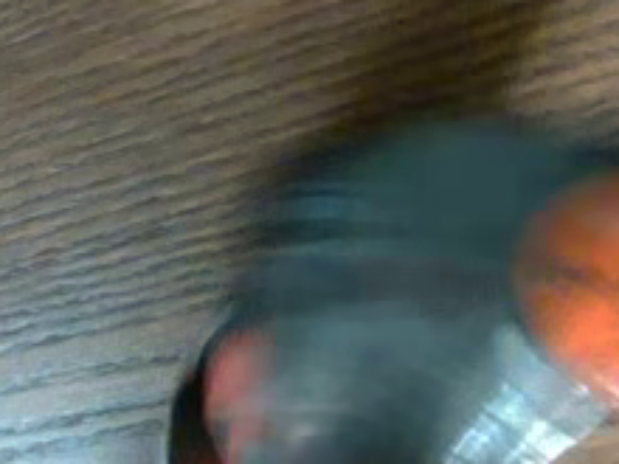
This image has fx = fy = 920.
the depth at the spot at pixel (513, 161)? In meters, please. 0.105 m or so.
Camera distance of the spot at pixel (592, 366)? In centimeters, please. That's 10.5 cm.
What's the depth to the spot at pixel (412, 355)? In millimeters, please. Its depth is about 100 mm.
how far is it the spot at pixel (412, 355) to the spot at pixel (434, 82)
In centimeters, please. Looks like 3.2 cm.
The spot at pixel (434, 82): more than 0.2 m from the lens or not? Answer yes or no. no
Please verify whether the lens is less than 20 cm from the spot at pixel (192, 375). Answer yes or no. yes
